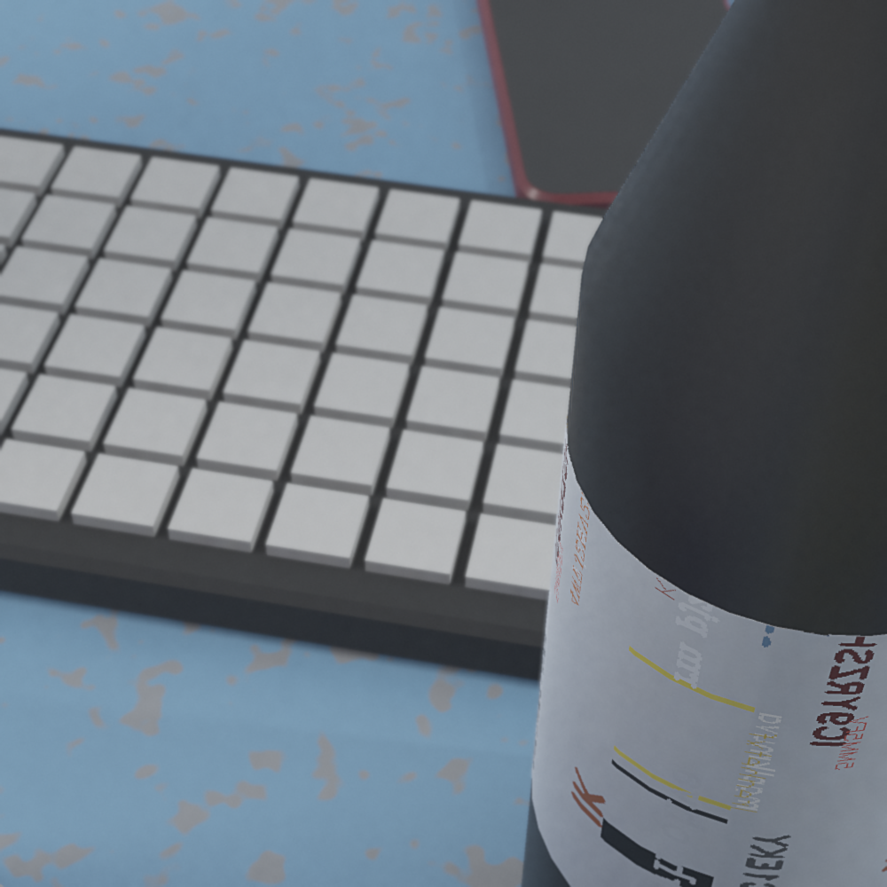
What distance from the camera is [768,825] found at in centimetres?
22.3

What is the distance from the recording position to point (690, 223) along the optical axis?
180 millimetres

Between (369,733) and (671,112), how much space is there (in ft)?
0.55

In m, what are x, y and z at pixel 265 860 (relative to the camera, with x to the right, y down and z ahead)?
(-0.030, 0.072, 0.306)

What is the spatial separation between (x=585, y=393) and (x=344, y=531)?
0.14 metres

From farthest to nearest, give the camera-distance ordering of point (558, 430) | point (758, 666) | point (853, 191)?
point (558, 430) > point (758, 666) > point (853, 191)

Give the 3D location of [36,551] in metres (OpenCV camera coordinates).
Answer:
(-0.077, 0.020, 0.336)

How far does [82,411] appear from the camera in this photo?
35.7 cm

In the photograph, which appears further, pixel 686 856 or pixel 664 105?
pixel 664 105

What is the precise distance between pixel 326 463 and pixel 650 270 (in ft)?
0.56

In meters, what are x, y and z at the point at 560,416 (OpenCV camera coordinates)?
(0.023, -0.005, 0.359)

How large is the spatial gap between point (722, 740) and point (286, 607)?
0.435 feet

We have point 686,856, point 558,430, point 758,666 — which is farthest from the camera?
point 558,430

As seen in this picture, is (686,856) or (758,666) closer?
(758,666)

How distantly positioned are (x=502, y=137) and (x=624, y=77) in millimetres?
36

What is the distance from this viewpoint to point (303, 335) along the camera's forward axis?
1.229 feet

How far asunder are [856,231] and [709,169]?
1.7 centimetres

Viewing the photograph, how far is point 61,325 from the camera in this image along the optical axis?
38.0 centimetres

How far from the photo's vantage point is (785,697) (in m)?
0.20

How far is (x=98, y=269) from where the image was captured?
388 mm

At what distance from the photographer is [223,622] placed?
337 millimetres

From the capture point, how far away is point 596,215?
410 millimetres

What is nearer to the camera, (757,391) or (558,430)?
(757,391)
